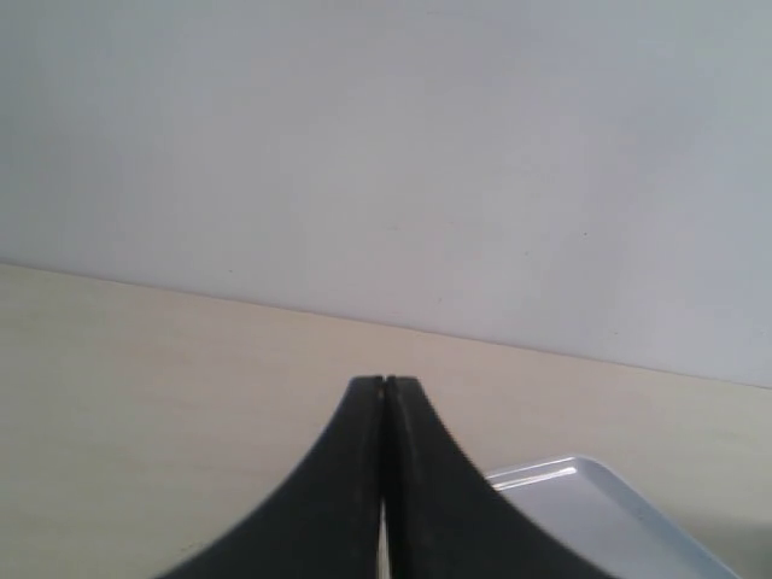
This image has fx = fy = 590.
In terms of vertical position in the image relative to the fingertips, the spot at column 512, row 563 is further down.
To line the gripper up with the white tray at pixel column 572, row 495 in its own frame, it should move 15.8 cm to the right and 29.0 cm down.
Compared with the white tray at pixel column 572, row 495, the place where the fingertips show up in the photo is higher.
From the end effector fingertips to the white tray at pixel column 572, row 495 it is 44.9 cm.
